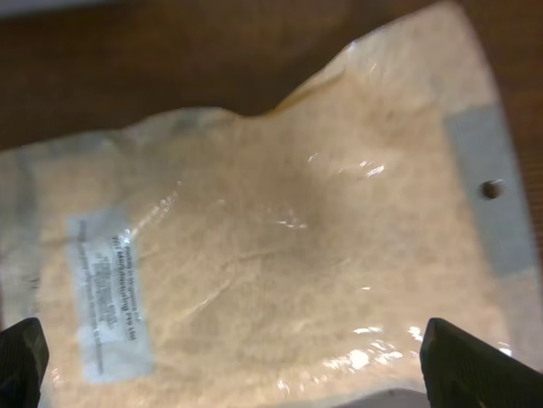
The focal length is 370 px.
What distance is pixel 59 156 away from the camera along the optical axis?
6.55 inches

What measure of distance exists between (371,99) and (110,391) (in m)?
0.165

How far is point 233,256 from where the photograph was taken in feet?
0.506

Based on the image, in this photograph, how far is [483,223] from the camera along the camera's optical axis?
155 millimetres

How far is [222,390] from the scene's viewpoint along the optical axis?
0.151 metres

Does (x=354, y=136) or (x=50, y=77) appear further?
(x=50, y=77)

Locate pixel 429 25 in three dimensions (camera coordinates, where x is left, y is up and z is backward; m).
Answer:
(-0.063, 0.071, -0.152)

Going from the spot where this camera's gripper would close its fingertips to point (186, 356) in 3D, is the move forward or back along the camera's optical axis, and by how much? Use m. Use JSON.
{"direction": "forward", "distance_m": 0.057}

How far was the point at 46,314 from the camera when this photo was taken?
157mm

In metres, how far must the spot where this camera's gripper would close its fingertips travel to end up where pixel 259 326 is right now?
0.059

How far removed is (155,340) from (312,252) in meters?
0.077

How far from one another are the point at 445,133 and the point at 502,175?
0.030 m

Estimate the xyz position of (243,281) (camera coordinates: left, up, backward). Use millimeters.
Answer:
(12, -32, -153)

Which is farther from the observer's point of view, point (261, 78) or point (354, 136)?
point (261, 78)

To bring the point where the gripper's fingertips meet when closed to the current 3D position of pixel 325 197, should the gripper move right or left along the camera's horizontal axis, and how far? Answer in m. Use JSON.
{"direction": "right", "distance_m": 0.031}

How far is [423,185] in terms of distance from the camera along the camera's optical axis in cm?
15.2

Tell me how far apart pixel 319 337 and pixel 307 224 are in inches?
1.78

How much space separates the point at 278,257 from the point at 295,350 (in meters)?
0.038

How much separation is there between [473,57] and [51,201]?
192mm

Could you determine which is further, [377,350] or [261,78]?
[261,78]

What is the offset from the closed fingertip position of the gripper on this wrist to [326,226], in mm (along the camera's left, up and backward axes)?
(-31, 26, -57)

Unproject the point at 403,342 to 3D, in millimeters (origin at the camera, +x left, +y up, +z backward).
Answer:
(-52, -55, -151)

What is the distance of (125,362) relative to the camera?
0.153m

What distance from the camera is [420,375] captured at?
0.154 meters

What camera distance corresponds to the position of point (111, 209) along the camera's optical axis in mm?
160
